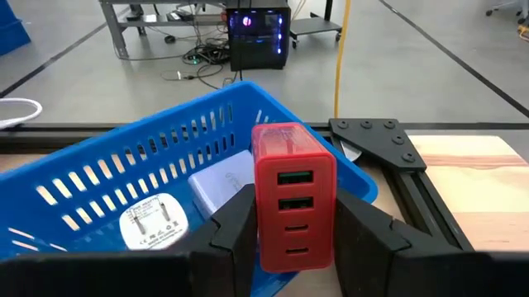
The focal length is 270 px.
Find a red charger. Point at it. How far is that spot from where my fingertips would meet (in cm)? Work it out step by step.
Where the fingertips would meet: at (291, 195), depth ≈ 10.9 cm
Red charger: at (294, 161), depth ≈ 8.5 cm
Ahead = object depth - fingertip depth = 8.5 - 10.9 = -2.4 cm
Right of the fingertips ≈ -0.1 cm
Down from the fingertips ≈ -1.5 cm
Distance = √(ahead² + right² + down²) = √((-2.4)² + (-0.1)² + (-1.5)²) = 2.8 cm
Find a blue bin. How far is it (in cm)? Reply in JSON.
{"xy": [197, 133], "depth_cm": 19.1}
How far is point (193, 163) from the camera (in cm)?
20.0
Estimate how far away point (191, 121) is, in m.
0.18
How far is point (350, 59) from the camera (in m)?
2.34
